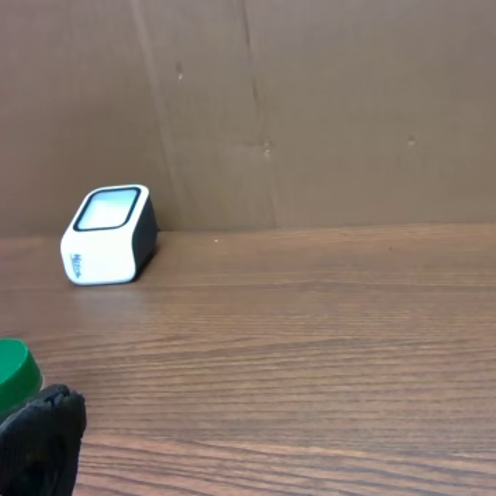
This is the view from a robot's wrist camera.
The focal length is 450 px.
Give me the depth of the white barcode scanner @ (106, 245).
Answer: ~0.532 meters
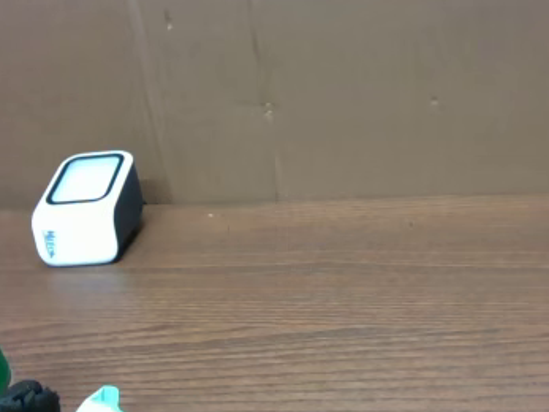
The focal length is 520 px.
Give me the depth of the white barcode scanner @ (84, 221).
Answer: ~0.531 meters
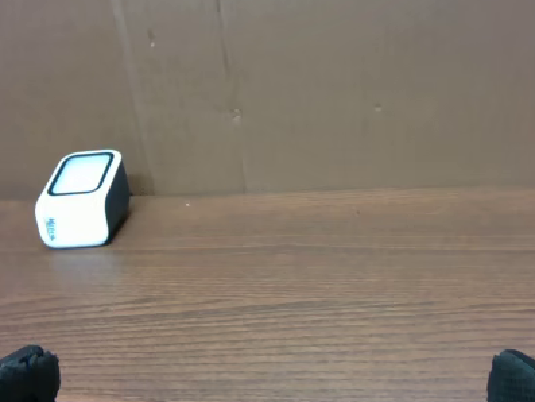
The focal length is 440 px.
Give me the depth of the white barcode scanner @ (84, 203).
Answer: ~0.531 meters
